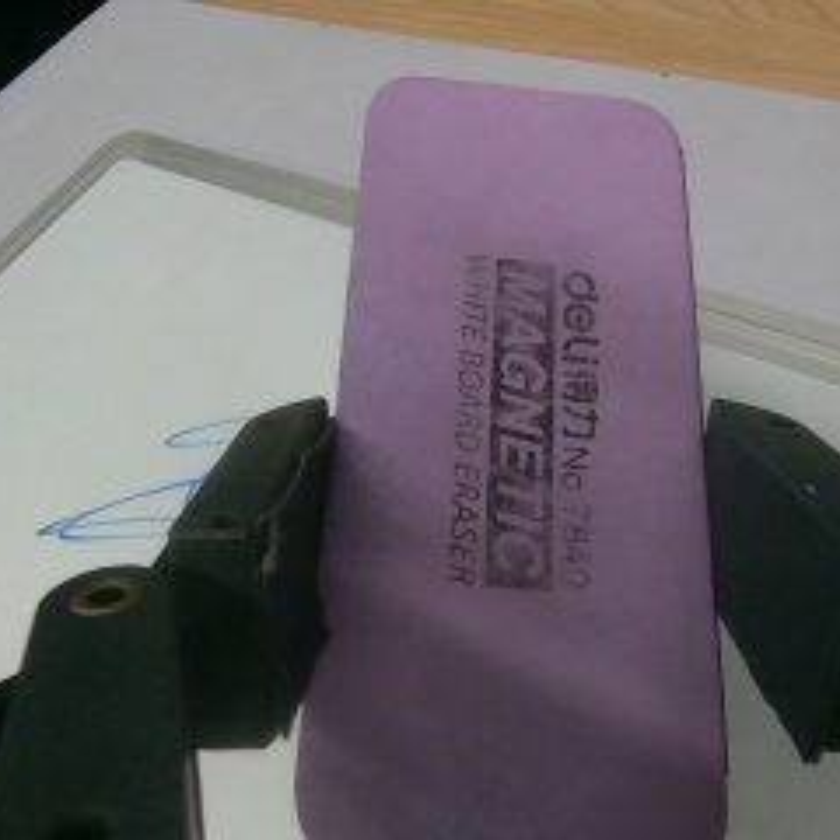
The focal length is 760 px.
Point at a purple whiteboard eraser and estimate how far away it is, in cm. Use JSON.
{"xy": [516, 712], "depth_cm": 8.4}
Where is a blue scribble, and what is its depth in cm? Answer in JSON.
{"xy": [134, 516], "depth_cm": 24.7}
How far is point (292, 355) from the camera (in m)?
0.266
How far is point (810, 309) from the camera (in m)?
0.228
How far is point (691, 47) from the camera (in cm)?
34.3
